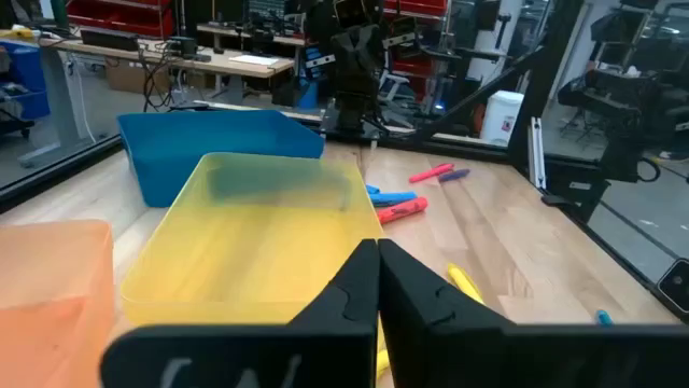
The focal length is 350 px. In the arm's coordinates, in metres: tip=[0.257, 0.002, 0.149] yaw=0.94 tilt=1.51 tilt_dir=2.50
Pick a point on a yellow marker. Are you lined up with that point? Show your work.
Yellow marker: pixel (463, 276)
Spot straight below the gripper: below the picture
Gap right in the picture ≈ 0.132 m
Gap up in the picture ≈ 0.207 m
Picture right, in the arm's axes = (cos(yaw), sin(yaw)) = (cos(0.94), sin(0.94)) = (0.590, 0.808)
Picture up, in the arm's axes = (-sin(yaw), cos(yaw)) = (-0.808, 0.590)
Move = gap right × picture right + gap up × picture up = 0.132 × (0.590, 0.808) + 0.207 × (-0.808, 0.590) = (-0.089, 0.229) m
New position = tip + move = (0.257, 0.002) + (-0.089, 0.229) = (0.168, 0.231) m
Distance to move = √((-0.089)² + 0.229²) = 0.246 m
Lined up (within 0.02 m)? 0.246 ≥ 0.02, so no
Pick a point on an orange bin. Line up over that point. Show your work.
Orange bin: pixel (56, 263)
Spot straight below the gripper: below the picture
Gap right in the picture ≈ -0.221 m
Gap up in the picture ≈ 0.133 m
Picture right, in the arm's axes = (cos(yaw), sin(yaw)) = (cos(0.94), sin(0.94)) = (0.590, 0.808)
Picture up, in the arm's axes = (-sin(yaw), cos(yaw)) = (-0.808, 0.590)
Move = gap right × picture right + gap up × picture up = -0.221 × (0.590, 0.808) + 0.133 × (-0.808, 0.590) = (-0.238, -0.100) m
New position = tip + move = (0.257, 0.002) + (-0.238, -0.100) = (0.019, -0.098) m
Distance to move = √((-0.238)² + (-0.100)²) = 0.258 m
Lined up to begin with (within 0.02 m)? 0.258 ≥ 0.02, so no
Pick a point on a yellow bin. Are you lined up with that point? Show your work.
Yellow bin: pixel (266, 224)
Spot straight below the gripper: below the picture
Gap right in the picture ≈ -0.086 m
Gap up in the picture ≈ 0.277 m
Picture right, in the arm's axes = (cos(yaw), sin(yaw)) = (cos(0.94), sin(0.94)) = (0.590, 0.808)
Picture up, in the arm's axes = (-sin(yaw), cos(yaw)) = (-0.808, 0.590)
Move = gap right × picture right + gap up × picture up = -0.086 × (0.590, 0.808) + 0.277 × (-0.808, 0.590) = (-0.275, 0.094) m
New position = tip + move = (0.257, 0.002) + (-0.275, 0.094) = (-0.018, 0.096) m
Distance to move = √((-0.275)² + 0.094²) = 0.291 m
Lined up (within 0.02 m)? 0.291 ≥ 0.02, so no
